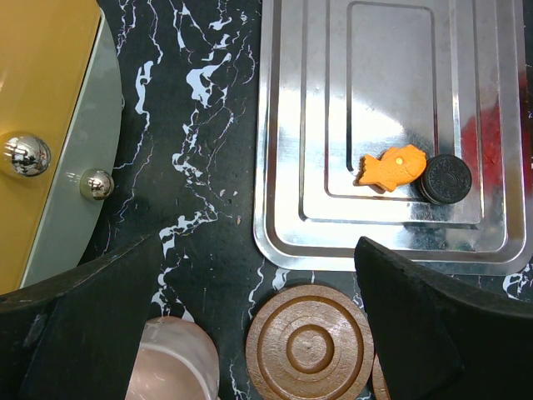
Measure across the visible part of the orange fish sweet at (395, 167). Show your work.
Actual size ≈ 6.2 cm
Edges: (359, 178), (426, 159)
Size in the image = √((426 − 359)² + (178 − 159)²) = 70 px
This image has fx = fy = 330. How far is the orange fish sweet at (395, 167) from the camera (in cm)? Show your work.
Distance = focal length × actual size / size in the image = 330 × 6.2 / 70 = 29.2 cm
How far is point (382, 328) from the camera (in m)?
0.114
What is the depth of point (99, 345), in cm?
9.4
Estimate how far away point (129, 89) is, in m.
0.300
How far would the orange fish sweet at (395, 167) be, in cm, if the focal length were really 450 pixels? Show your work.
Distance = focal length × actual size / size in the image = 450 × 6.2 / 70 = 39.9 cm
